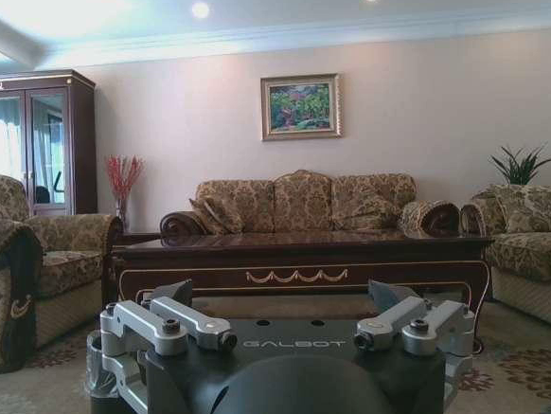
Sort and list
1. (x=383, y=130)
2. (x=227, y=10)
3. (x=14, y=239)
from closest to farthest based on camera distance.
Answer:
1. (x=14, y=239)
2. (x=227, y=10)
3. (x=383, y=130)

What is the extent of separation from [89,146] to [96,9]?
130.9 centimetres

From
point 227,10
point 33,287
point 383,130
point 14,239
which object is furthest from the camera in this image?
point 383,130

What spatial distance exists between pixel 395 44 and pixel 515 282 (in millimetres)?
2619

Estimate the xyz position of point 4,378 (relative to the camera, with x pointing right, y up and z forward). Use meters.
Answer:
(-1.141, -0.722, 1.512)

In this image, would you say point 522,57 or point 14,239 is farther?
point 522,57

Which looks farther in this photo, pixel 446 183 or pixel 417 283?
pixel 446 183

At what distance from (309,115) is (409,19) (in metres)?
1.386

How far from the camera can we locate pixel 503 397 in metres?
1.272

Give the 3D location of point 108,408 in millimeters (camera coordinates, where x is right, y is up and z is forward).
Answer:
(-499, -603, 1085)

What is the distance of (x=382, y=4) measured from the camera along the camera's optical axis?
349.0 cm

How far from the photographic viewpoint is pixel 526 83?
3649 millimetres

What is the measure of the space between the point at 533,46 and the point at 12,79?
5.096m

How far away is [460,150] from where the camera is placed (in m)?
3.683

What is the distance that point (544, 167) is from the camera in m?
3.632

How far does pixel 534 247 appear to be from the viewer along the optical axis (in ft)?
6.186

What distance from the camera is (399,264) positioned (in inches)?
64.81

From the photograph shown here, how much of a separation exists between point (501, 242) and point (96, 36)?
4.078 metres

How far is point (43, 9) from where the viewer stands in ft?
10.473

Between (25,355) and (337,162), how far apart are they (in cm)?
297.6

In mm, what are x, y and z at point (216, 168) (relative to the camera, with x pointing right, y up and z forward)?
(-616, 403, 3821)

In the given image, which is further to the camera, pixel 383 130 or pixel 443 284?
pixel 383 130

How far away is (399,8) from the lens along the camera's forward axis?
358.3cm
